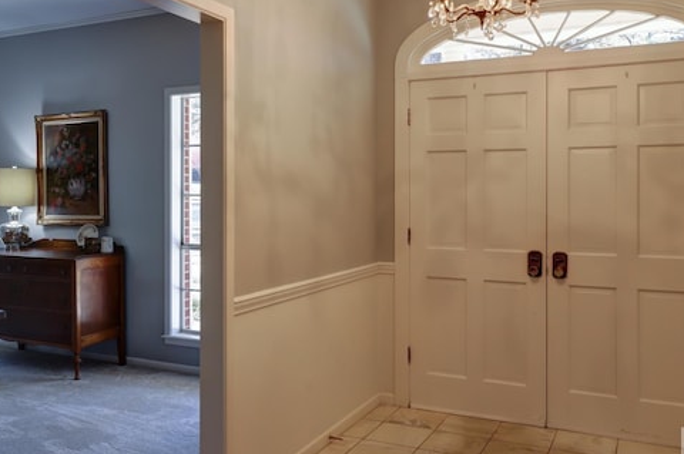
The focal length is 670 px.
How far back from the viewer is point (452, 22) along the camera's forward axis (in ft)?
8.23

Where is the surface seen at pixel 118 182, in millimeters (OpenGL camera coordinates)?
(-1789, 354, -5283)

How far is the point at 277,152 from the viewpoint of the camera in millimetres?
3205

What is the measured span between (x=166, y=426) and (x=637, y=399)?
107 inches

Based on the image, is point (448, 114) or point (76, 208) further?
point (76, 208)

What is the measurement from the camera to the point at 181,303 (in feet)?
17.1

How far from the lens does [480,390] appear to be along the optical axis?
424 cm

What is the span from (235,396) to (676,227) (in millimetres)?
2568

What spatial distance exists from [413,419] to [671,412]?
143cm

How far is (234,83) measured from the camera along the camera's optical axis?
2.84m

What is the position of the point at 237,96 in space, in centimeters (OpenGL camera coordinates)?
(-46, 57, -288)

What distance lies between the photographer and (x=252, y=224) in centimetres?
302

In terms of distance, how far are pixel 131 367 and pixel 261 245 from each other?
2.69m

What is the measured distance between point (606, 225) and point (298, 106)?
1.90 m

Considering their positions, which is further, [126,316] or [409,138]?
[126,316]

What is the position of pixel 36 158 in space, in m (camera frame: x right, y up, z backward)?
(-2.60, 0.58, -5.57)

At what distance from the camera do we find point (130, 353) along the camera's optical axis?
532 cm

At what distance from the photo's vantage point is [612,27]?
13.0 feet

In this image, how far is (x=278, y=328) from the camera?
128 inches

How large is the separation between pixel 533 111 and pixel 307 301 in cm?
177

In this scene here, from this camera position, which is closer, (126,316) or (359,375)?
(359,375)
